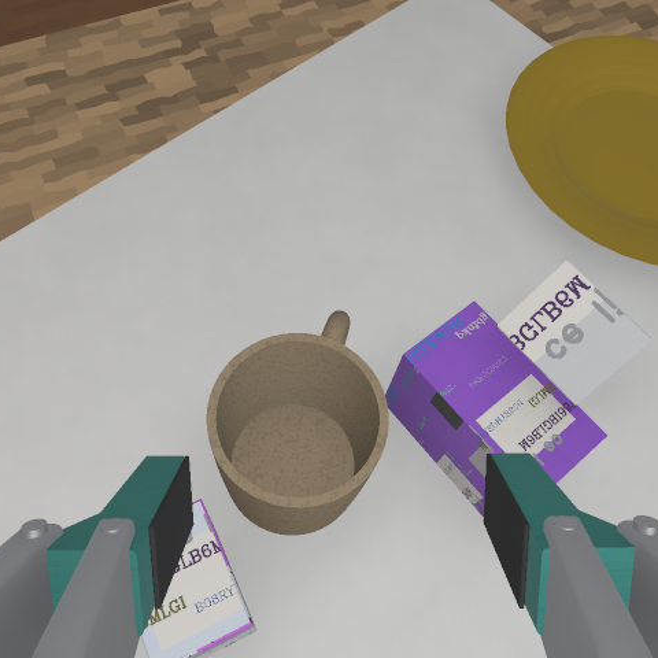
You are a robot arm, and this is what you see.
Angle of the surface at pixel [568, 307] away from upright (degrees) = 56
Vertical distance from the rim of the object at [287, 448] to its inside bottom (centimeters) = 8
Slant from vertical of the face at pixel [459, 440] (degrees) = 0
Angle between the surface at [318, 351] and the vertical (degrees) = 1
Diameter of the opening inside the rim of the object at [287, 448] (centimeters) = 7
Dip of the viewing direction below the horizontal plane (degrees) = 63
